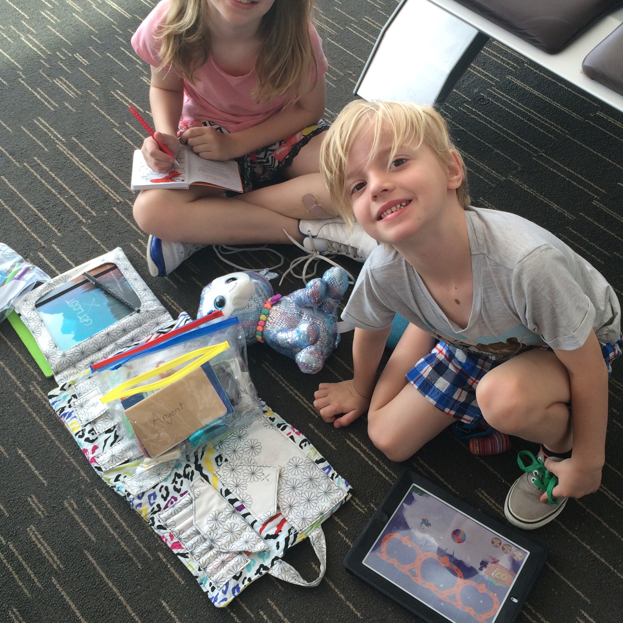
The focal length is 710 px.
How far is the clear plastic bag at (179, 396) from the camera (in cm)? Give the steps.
Edges: (100, 401), (245, 339)
True size ≈ 27.9 cm
Apparent size = sqrt((245 - 100)^2 + (401 - 339)^2) = 158 px
Depth = focal length * true size / apparent size = 710 * 27.9 / 158 = 125.4 cm
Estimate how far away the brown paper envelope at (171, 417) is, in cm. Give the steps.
Edges: (136, 437), (215, 387)
True size ≈ 16.2 cm
Apparent size = sqrt((215 - 136)^2 + (437 - 387)^2) = 93 px
Depth = focal length * true size / apparent size = 710 * 16.2 / 93 = 123.7 cm
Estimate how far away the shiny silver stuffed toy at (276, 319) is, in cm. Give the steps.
Edges: (198, 311), (337, 311)
True size ≈ 26.9 cm
Apparent size = 337 - 198 = 139 px
Depth = focal length * true size / apparent size = 710 * 26.9 / 139 = 137.4 cm
